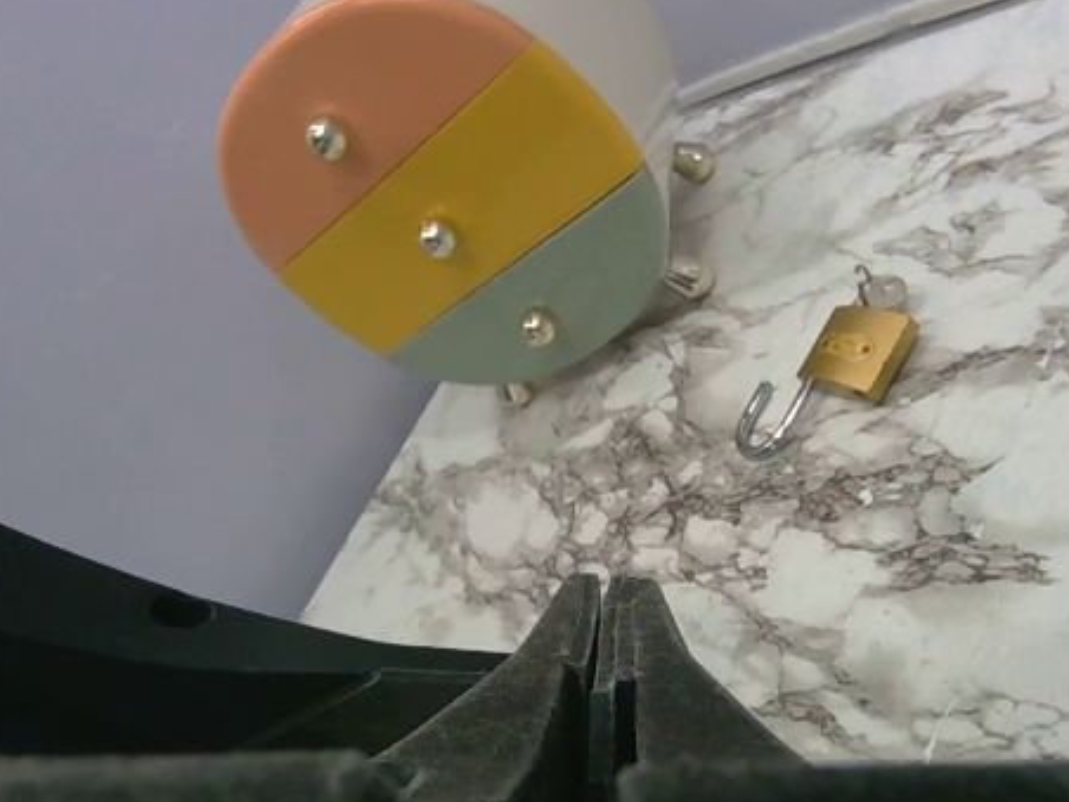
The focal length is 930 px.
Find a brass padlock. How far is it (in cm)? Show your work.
Pixel: (864, 346)
Opposite edges: (838, 389), (883, 311)
Apparent size = √((883 - 838)² + (389 - 311)²) = 90 px
Actual size ≈ 4.0 cm
Depth = focal length × actual size / apparent size = 930 × 4.0 / 90 = 41.3 cm
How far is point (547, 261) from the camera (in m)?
0.52
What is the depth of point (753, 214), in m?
0.57
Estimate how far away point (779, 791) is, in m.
0.03
